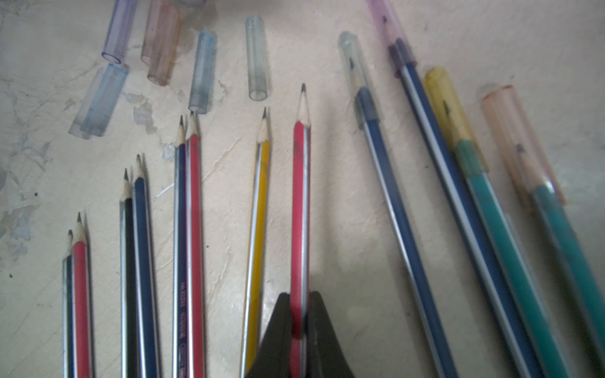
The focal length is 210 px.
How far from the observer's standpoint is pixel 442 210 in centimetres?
9.2

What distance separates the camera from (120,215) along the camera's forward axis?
0.13m

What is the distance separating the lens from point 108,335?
12.4 centimetres

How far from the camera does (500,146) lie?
88mm

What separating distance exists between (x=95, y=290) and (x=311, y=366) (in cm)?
14.6

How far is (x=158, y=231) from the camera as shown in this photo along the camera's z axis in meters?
0.13

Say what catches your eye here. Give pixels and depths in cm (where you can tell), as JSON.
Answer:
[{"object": "red pencil", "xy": [301, 196]}, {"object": "outermost capped pencils", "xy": [510, 258], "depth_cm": 7.9}]

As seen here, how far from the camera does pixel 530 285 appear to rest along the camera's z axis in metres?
0.08

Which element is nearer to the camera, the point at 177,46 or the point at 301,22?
the point at 301,22

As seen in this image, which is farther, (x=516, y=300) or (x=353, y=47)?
(x=353, y=47)

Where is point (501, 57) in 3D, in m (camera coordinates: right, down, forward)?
(0.091, -0.054, 0.095)

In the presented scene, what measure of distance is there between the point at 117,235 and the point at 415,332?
0.17m

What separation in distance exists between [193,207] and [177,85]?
7.8 cm

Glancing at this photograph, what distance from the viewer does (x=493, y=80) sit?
0.310ft

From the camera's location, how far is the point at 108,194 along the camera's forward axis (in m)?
0.14

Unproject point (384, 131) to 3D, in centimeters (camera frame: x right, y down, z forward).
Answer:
(4.1, -2.5, 10.3)

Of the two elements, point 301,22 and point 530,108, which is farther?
point 301,22

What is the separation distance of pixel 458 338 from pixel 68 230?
0.23 meters
